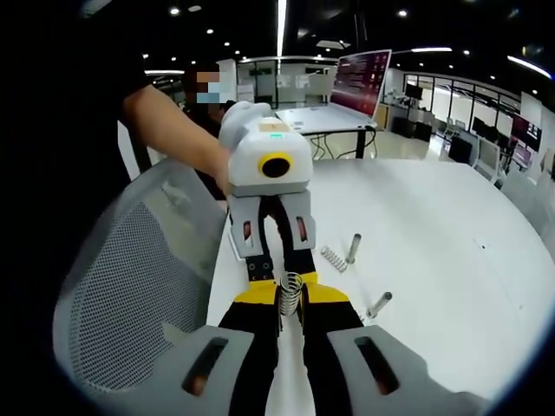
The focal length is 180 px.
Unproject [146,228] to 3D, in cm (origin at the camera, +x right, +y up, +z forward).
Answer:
(-19.9, -3.4, 20.9)

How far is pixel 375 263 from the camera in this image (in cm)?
26.8

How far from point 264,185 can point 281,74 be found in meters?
5.997

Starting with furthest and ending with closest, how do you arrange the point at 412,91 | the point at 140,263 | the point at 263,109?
the point at 412,91 → the point at 140,263 → the point at 263,109

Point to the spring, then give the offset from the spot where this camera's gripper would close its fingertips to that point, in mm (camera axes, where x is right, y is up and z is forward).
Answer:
(290, 292), offset (0, 1, -8)

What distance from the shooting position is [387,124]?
4115 millimetres

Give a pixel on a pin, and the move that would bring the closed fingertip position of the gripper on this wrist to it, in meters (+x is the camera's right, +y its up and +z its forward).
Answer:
(353, 248), offset (0.096, -0.003, 0.128)

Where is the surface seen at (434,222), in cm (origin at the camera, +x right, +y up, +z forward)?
(35.3, -4.2, 32.8)

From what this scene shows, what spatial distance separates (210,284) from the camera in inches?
11.03

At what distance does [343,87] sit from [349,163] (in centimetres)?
30.5

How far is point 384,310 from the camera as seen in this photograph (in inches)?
7.77

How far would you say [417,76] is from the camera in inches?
145.90

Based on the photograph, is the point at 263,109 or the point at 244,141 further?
the point at 263,109

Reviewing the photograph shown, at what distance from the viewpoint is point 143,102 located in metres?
0.200

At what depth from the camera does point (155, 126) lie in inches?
8.29

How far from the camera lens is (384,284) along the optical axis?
0.232 metres

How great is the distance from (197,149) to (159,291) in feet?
0.658

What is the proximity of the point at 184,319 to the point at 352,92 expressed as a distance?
740mm

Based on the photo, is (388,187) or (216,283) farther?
(388,187)
